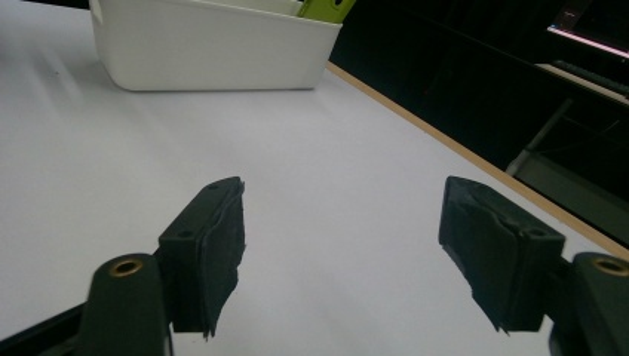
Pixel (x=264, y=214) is 0.0 centimetres above the table.
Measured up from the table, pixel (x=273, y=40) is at 6.8 centimetres.
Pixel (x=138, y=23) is 6.9 centimetres above the table.
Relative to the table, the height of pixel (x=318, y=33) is 8.3 centimetres.
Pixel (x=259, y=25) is 8.2 centimetres above the table.
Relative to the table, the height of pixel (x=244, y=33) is 7.2 centimetres.
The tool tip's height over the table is 10.0 centimetres.
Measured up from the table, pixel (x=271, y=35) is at 7.3 centimetres.
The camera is 16.5 centimetres above the table.
